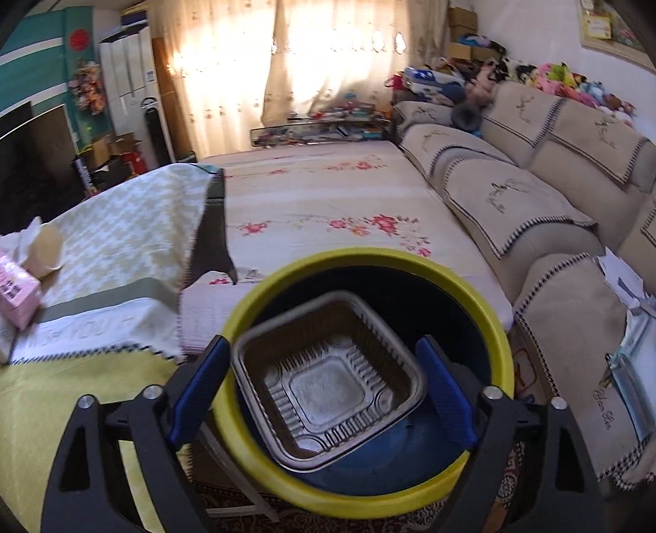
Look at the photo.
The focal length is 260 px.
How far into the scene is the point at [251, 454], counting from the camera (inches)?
4.9 inches.
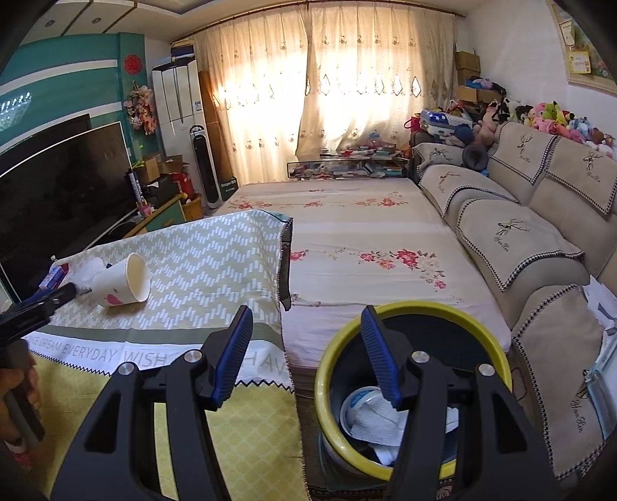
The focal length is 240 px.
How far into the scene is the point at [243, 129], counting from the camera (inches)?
96.5 inches.
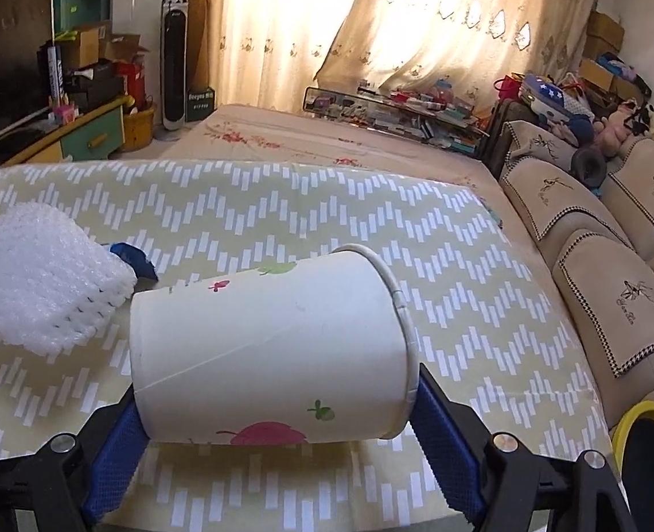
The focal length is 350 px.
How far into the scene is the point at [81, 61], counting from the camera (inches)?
47.7 inches.
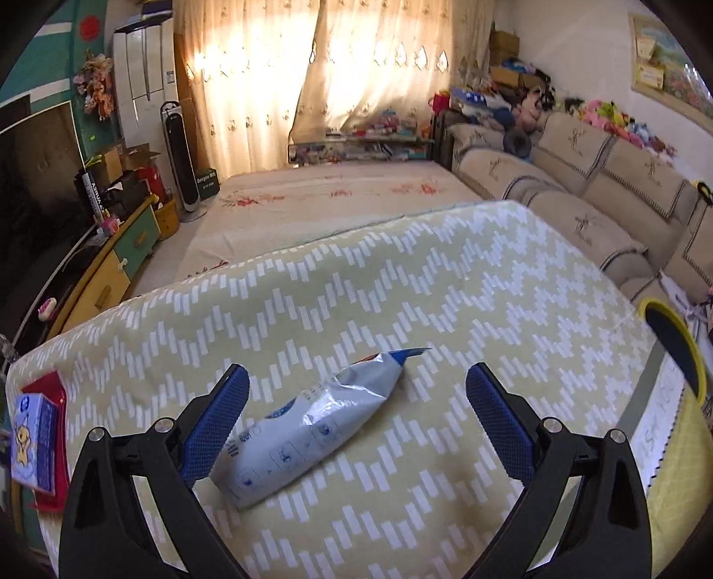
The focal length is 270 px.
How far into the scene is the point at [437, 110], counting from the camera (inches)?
78.7 inches.
